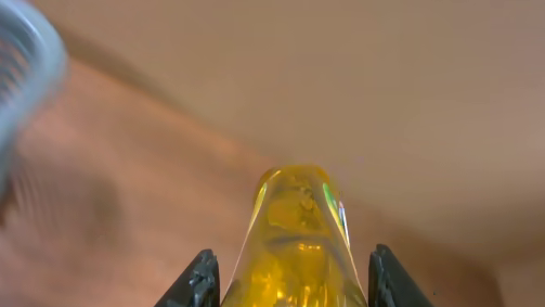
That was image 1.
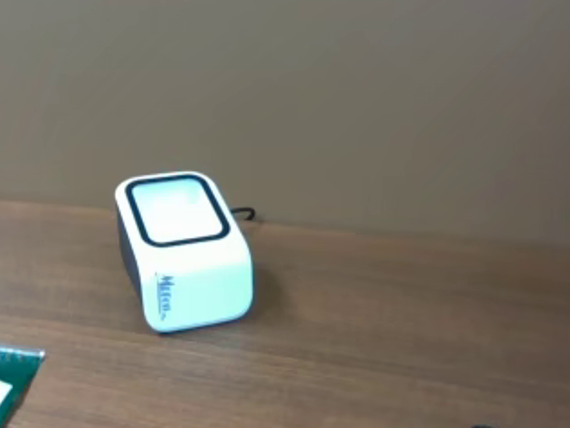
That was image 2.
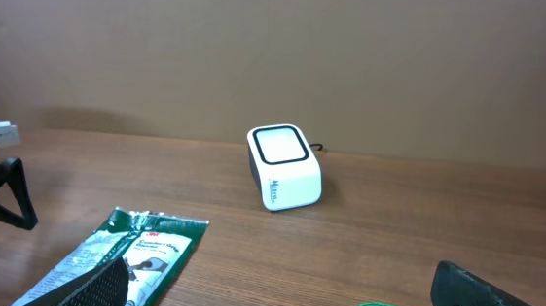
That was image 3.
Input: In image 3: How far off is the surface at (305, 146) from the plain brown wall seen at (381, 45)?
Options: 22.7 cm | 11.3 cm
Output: 22.7 cm
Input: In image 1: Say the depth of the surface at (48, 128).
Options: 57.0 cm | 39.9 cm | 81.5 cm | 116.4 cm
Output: 57.0 cm
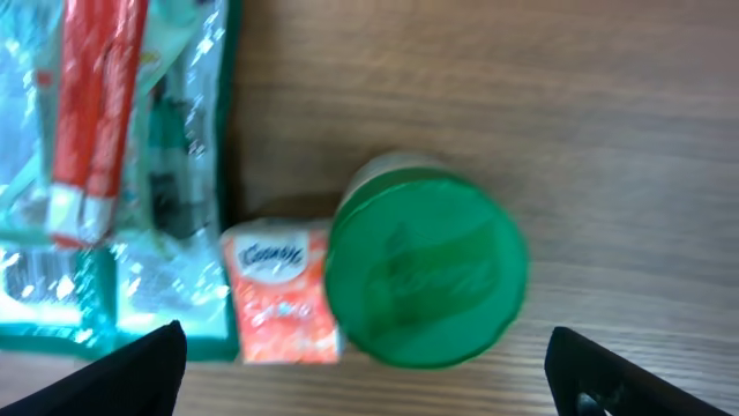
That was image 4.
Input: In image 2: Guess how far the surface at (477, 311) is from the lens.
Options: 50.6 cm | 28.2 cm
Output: 50.6 cm
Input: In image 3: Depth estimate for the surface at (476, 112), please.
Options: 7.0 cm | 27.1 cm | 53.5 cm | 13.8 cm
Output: 53.5 cm
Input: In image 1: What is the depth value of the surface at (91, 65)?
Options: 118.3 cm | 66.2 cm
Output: 66.2 cm
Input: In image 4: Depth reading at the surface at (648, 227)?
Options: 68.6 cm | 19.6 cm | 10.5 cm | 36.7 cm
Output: 19.6 cm
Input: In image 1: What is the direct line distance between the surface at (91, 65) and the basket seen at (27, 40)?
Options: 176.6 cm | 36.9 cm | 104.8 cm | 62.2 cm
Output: 36.9 cm
